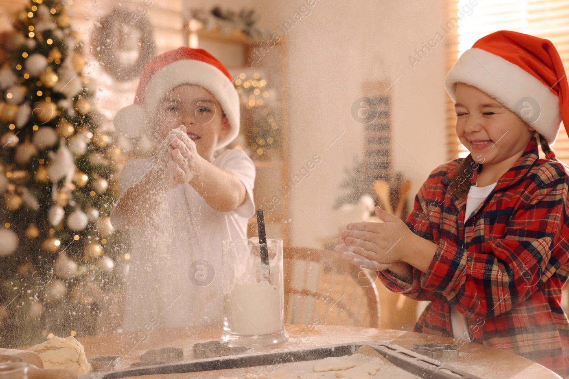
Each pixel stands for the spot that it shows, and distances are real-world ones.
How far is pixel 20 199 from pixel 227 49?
488 millimetres

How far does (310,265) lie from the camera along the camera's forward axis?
1131mm

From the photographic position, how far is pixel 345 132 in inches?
44.7

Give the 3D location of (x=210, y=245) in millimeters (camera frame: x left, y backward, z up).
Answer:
(145, -1049, -109)

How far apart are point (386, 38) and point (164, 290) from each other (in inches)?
27.8

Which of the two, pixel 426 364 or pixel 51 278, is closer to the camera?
pixel 426 364

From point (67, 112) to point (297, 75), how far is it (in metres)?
0.45

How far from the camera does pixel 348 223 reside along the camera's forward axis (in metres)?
1.14

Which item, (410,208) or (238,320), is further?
(410,208)

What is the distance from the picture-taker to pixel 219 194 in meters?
1.05

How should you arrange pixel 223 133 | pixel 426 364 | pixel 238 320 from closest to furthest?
pixel 426 364
pixel 238 320
pixel 223 133

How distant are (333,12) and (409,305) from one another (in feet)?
2.12

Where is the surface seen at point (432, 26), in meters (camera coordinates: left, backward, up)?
(-0.33, -1.20, 0.36)

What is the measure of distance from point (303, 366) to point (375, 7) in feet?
2.56

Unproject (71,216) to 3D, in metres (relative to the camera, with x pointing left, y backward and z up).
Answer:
(0.40, -1.00, -0.05)

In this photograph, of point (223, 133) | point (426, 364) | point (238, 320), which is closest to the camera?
point (426, 364)

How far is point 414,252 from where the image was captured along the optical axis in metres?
0.96

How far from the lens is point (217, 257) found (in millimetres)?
1049

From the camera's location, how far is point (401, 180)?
119 cm

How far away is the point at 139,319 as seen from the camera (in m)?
1.01

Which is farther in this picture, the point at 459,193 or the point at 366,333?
the point at 459,193

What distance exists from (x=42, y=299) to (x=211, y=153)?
0.42 m

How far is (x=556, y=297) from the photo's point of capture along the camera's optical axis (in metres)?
1.01
